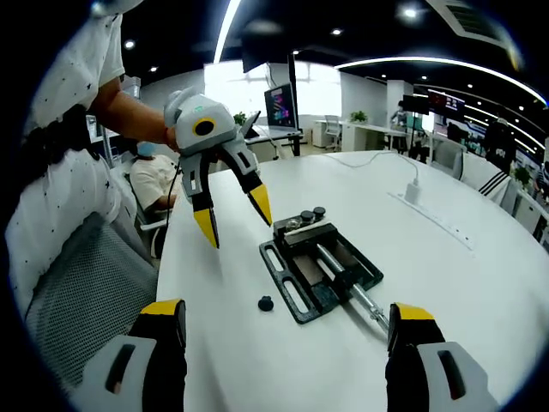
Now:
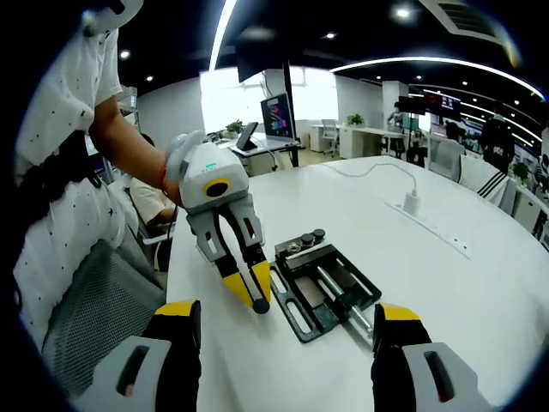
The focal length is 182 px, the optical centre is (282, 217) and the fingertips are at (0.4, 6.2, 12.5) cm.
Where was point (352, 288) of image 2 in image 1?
[354, 268]
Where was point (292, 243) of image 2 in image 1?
[292, 220]
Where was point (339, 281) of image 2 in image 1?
[339, 259]
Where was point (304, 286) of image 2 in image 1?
[303, 264]
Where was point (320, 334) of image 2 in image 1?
[319, 314]
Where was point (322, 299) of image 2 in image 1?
[321, 278]
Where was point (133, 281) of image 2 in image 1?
[124, 257]
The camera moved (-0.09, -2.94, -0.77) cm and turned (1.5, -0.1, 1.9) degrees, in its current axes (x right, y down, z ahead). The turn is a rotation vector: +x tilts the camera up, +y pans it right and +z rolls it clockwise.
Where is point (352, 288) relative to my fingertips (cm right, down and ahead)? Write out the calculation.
Same point in image 1: (354, 268)
Lens distortion: too large to triangulate
Estimated depth ~ 22.1 cm
Right of the camera ~ 9.6 cm
Down from the camera ~ 9.7 cm
Offset = (right, down, depth) - fingertips = (9.6, 9.7, 22.1) - (0.4, 6.2, 12.5) = (9.2, 3.5, 9.6) cm
Between the fingers? no
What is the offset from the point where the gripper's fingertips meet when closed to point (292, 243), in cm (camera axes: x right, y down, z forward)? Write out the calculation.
Same point in image 1: (292, 220)
Lens distortion: small
With the camera's turn undone = (292, 220) rotated by (-1.5, 0.1, -1.9) degrees = (292, 224)
Disparity in y = 224 - 243 = -19 px
Pixels from centre = 224 - 217 = 7 px
Depth = (focal length * move down - pixels from centre * move ahead) / disparity = (182 * (-2.94) - 7 * (-0.77)) / (-19) = (-535.08 - (-5.39)) / (-19) = -529.69 / (-19) = 27.9 cm
Right of the camera ~ 1.7 cm
Down from the camera ~ 4.0 cm
Offset = (right, down, depth) - fingertips = (1.7, 4.0, 27.9) - (0.4, 6.2, 12.5) = (1.3, -2.2, 15.4) cm
Between the fingers? no
